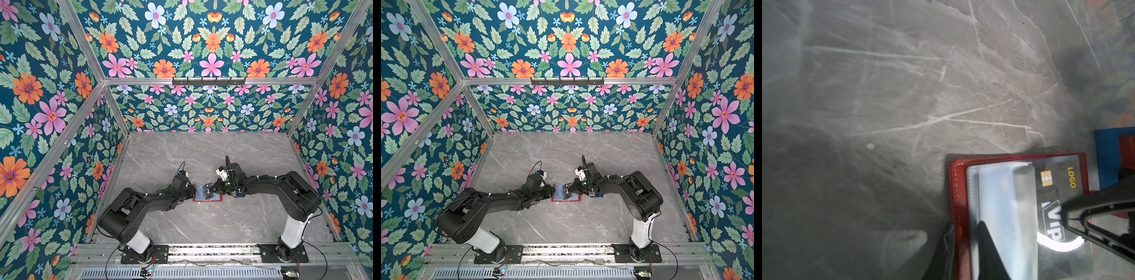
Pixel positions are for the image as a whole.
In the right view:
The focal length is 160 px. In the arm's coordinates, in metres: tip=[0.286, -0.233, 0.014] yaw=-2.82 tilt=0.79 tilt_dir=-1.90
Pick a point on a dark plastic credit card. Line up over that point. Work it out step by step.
Dark plastic credit card: pixel (1052, 194)
Going straight down, the gripper lands at: (970, 228)
Error right in the image ≈ 0.069 m
Error up in the image ≈ 0.014 m
Image right, in the arm's axes = (cos(yaw), sin(yaw)) = (cos(-2.82), sin(-2.82)) = (-0.949, -0.316)
Image up, in the arm's axes = (-sin(yaw), cos(yaw)) = (0.316, -0.949)
Move = error right × image right + error up × image up = 0.069 × (-0.949, -0.316) + 0.014 × (0.316, -0.949) = (-0.061, -0.035) m
Goal = tip + move = (0.286, -0.233) + (-0.061, -0.035) = (0.225, -0.268) m
Distance to move = √((-0.061)² + (-0.035)²) = 0.070 m
Lined up before the move (within 0.02 m)? 0.070 ≥ 0.02, so no
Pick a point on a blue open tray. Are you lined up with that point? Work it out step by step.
Blue open tray: pixel (1105, 157)
Going straight down, the gripper lands at: (970, 228)
Error right in the image ≈ 0.214 m
Error up in the image ≈ 0.042 m
Image right, in the arm's axes = (cos(yaw), sin(yaw)) = (cos(-2.82), sin(-2.82)) = (-0.949, -0.316)
Image up, in the arm's axes = (-sin(yaw), cos(yaw)) = (0.316, -0.949)
Move = error right × image right + error up × image up = 0.214 × (-0.949, -0.316) + 0.042 × (0.316, -0.949) = (-0.190, -0.107) m
Goal = tip + move = (0.286, -0.233) + (-0.190, -0.107) = (0.096, -0.340) m
Distance to move = √((-0.190)² + (-0.107)²) = 0.218 m
Lined up (within 0.02 m)? 0.218 ≥ 0.02, so no
